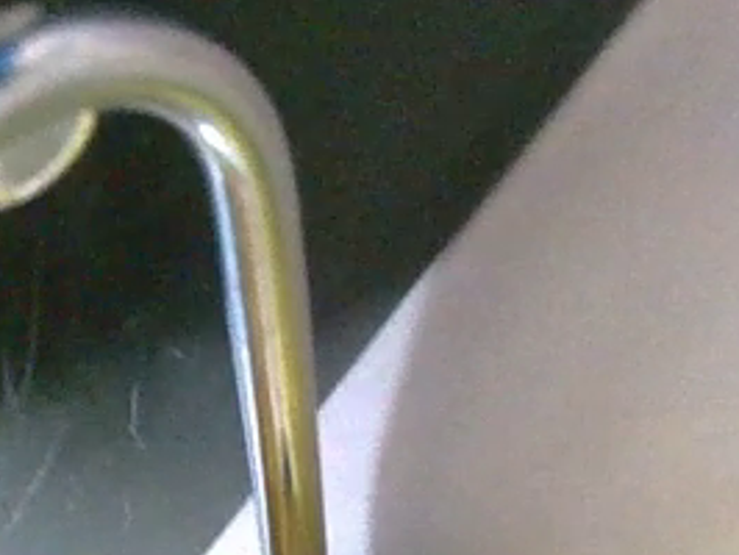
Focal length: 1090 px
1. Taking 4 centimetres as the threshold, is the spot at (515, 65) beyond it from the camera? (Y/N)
Y
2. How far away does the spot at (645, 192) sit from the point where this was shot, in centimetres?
8.0 centimetres
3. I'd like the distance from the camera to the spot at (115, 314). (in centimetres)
8.1 centimetres
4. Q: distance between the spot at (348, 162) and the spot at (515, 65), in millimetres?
14 millimetres
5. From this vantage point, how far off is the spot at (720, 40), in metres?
0.076 metres
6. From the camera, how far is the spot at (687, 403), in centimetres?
7.9 centimetres
